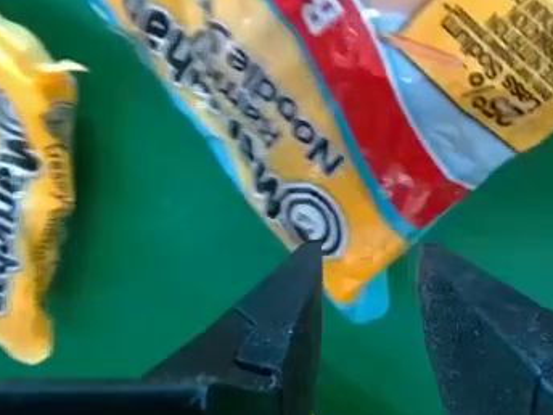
Q: When you look at this picture and think about how far things are from the camera, which would you say is nearer, the striped packet at 401,105 or point 106,82?
A: the striped packet at 401,105
Q: Please verify whether the lens is less than 19 centimetres from point 532,180. Answer yes or no.
A: yes
Q: depth check: point 428,293 beyond point 106,69? Answer yes or no.
A: no
